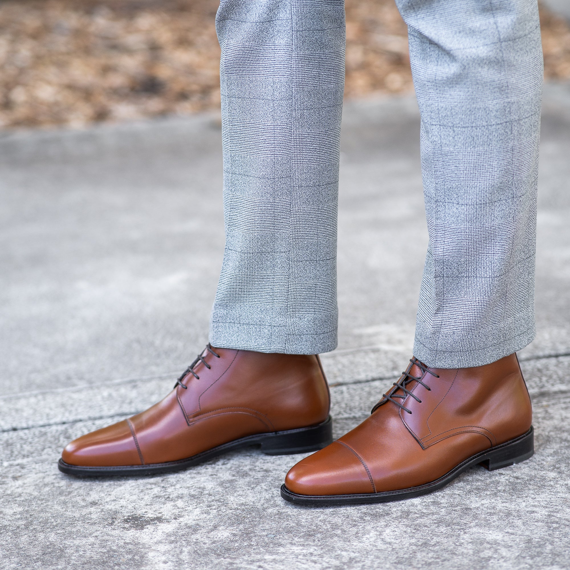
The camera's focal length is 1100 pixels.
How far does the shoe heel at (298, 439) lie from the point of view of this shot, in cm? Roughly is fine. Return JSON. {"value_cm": 114}
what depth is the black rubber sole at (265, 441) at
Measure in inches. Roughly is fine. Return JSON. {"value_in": 45}
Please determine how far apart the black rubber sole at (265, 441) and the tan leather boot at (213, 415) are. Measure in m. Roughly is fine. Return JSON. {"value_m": 0.07}
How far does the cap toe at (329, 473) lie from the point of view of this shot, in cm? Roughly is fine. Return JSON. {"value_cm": 103}
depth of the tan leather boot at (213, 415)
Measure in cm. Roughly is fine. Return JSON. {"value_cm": 112}
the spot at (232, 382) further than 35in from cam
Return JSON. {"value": true}
